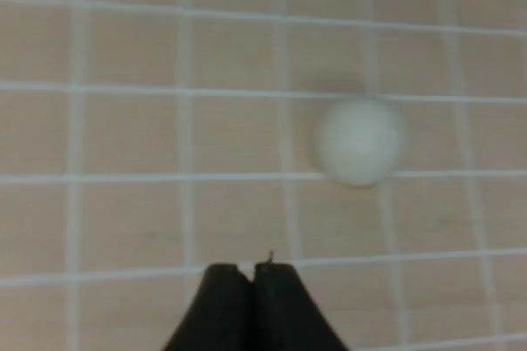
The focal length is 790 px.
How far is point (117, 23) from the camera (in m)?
0.36
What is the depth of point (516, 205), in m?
0.39
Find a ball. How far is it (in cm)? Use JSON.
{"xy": [359, 136], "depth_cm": 36.9}
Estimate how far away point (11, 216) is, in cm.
31.3
